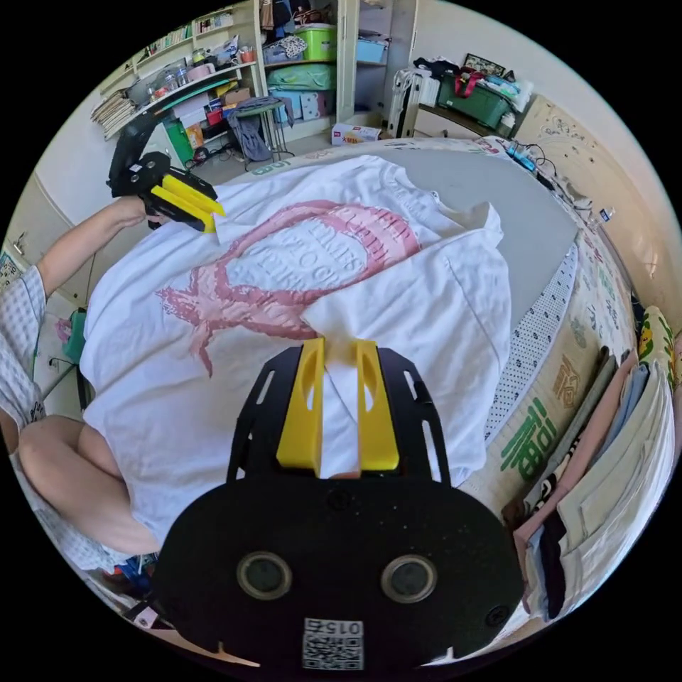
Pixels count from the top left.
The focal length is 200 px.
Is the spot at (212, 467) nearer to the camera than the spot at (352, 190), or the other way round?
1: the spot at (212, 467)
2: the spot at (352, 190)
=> 1
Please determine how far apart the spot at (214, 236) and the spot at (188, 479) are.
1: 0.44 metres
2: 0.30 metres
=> 1
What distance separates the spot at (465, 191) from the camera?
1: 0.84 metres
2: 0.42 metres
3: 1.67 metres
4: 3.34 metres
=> 2
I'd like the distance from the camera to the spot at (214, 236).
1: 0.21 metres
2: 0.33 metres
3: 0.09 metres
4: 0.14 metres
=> 2
